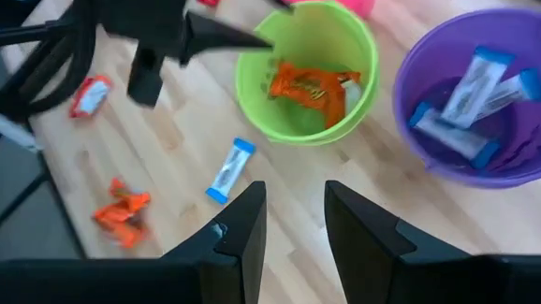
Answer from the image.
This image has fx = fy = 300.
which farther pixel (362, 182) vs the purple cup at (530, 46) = pixel (362, 182)
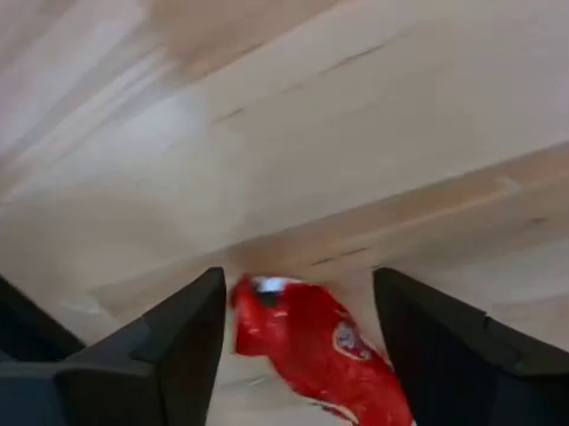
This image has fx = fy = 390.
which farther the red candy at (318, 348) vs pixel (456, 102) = red candy at (318, 348)
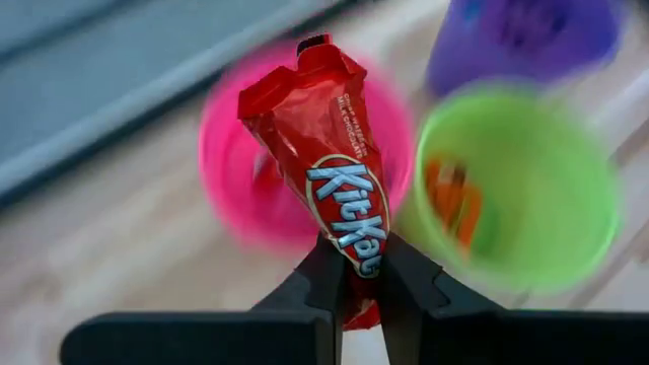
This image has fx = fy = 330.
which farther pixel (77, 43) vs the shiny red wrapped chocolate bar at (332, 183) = pixel (77, 43)
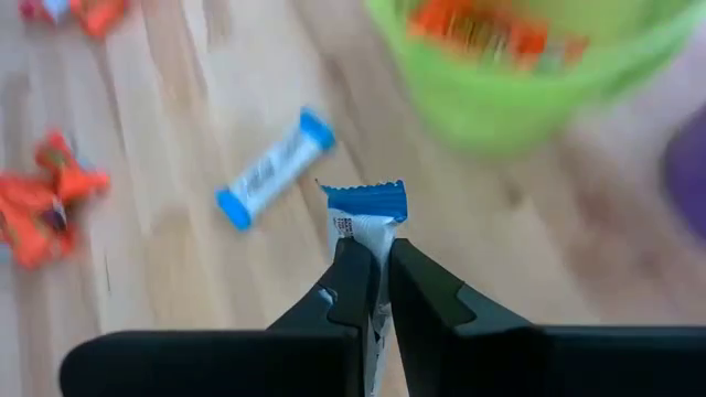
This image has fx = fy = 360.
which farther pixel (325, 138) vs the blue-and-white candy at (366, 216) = pixel (325, 138)
